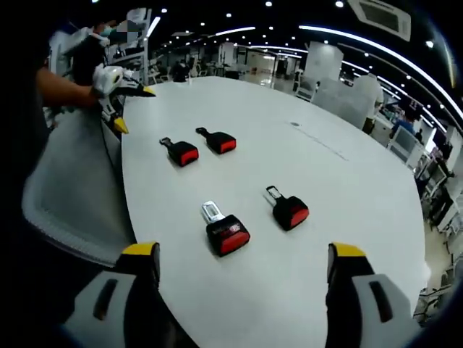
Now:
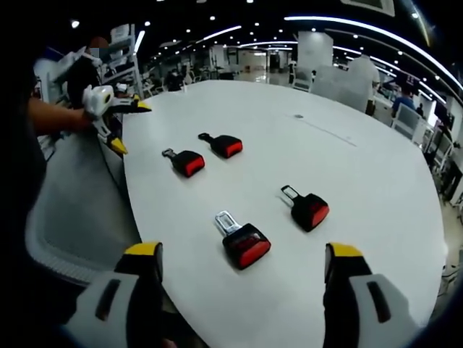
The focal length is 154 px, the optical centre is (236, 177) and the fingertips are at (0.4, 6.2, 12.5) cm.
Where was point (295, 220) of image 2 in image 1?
[276, 219]
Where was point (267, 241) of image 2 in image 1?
[247, 232]
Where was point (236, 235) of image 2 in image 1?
[219, 224]
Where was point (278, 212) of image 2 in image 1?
[260, 210]
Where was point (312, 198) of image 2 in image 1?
[294, 200]
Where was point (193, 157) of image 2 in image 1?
[188, 149]
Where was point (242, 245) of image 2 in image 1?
[223, 233]
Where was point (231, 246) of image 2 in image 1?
[214, 234]
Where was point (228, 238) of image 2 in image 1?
[211, 226]
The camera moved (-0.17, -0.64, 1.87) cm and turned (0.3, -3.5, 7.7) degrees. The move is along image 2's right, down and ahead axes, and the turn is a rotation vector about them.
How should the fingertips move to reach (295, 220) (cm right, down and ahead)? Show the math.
In image 1: (276, 219)
Lens distortion: small
Corrected for the turn = (276, 219) rotated by (-0.3, 3.5, -7.7) degrees = (292, 214)
Parallax in y = 214 - 220 = -6 px, too small to triangulate
Depth by eye ≈ 21.9 cm
Right of the camera ≈ 9.1 cm
Down from the camera ≈ 6.6 cm
From the fingertips = (right, down, depth) - fingertips = (9.1, 6.6, 21.9) - (0.4, 6.2, 12.5) = (8.7, 0.4, 9.4) cm
Between the fingers? no
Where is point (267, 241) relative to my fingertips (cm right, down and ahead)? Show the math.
In image 1: (247, 232)
Lens distortion: too large to triangulate
Depth by eye ≈ 17.4 cm
Right of the camera ≈ 3.8 cm
Down from the camera ≈ 7.7 cm
From the fingertips = (right, down, depth) - fingertips = (3.8, 7.7, 17.4) - (0.4, 6.2, 12.5) = (3.4, 1.5, 4.9) cm
Between the fingers? no
